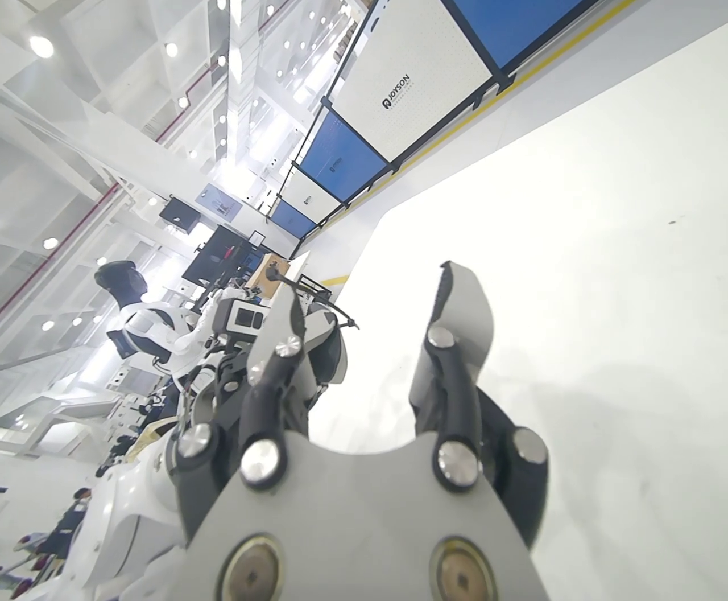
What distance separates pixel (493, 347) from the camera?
I'd estimate 25.0 centimetres.

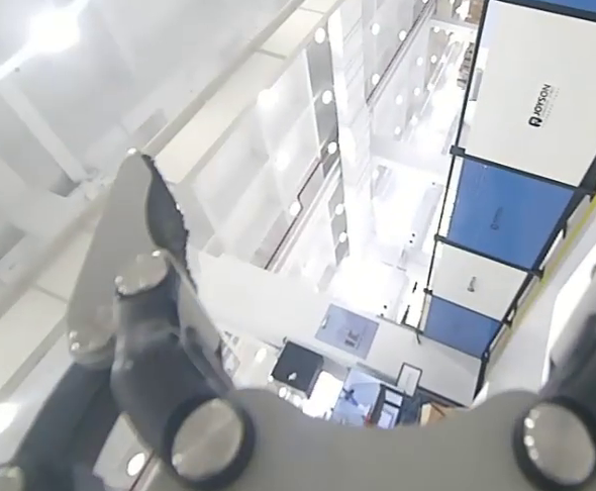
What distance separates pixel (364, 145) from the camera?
I'd estimate 576.3 centimetres.

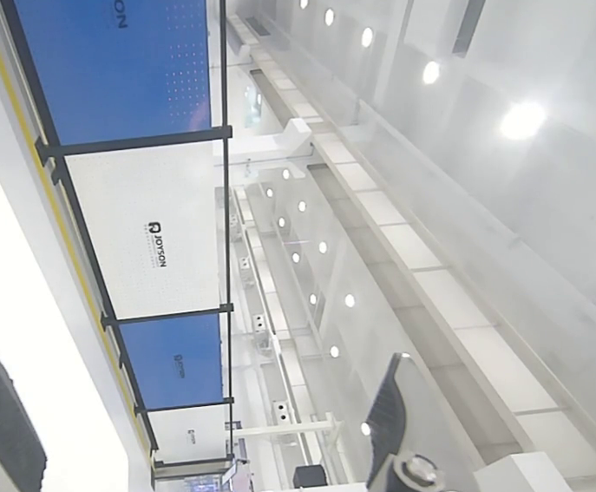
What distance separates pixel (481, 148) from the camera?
I'd estimate 403.1 centimetres.

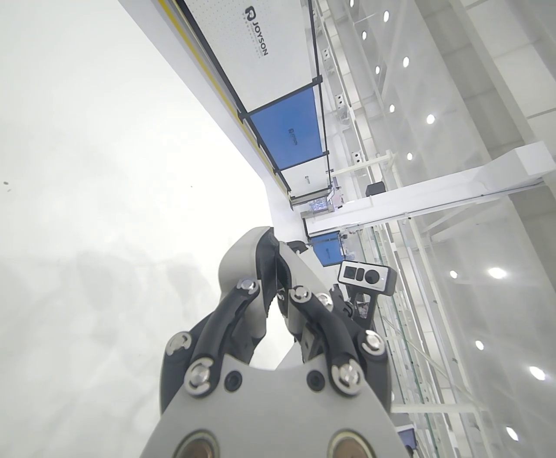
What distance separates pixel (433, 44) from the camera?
I'd estimate 280.8 centimetres.

